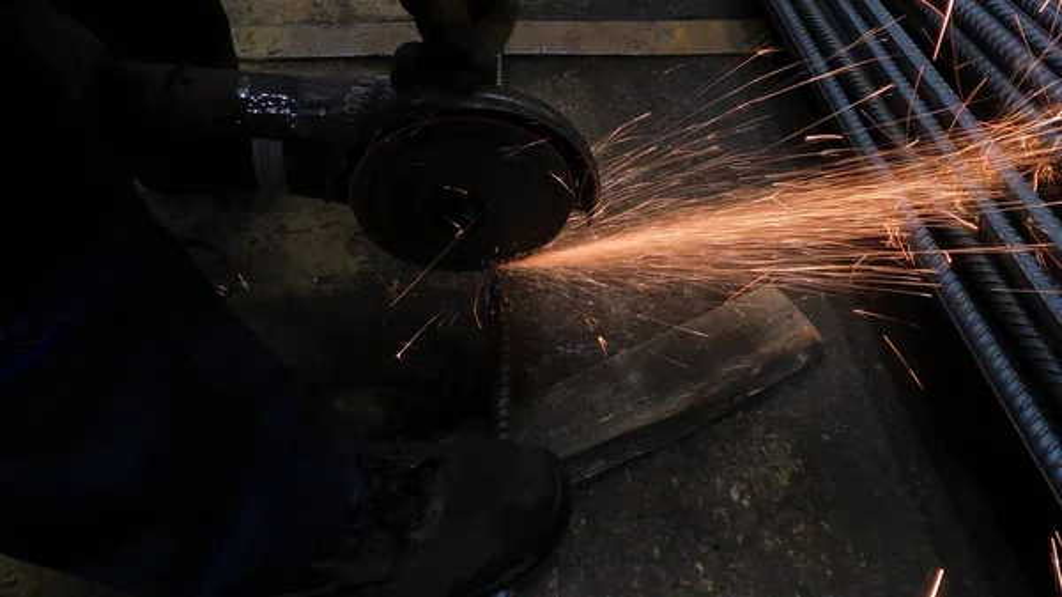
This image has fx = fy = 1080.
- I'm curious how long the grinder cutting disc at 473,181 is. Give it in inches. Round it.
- I'd say 7 inches.
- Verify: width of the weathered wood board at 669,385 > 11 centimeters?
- no
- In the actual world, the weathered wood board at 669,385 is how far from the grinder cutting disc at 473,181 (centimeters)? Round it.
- About 24 centimeters, straight-line.
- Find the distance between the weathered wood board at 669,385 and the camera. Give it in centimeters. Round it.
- Approximately 87 centimeters.
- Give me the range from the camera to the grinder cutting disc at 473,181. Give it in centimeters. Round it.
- I'd say 76 centimeters.
